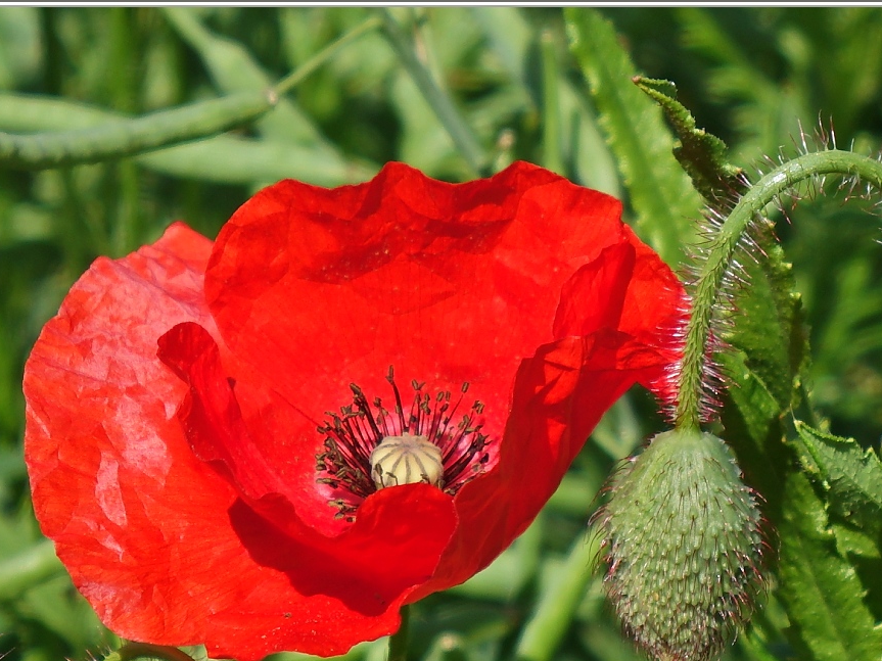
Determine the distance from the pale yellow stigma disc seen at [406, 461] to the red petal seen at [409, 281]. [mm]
19 millimetres
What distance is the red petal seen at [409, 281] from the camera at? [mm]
196 millimetres
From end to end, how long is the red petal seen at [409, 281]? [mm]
41 millimetres
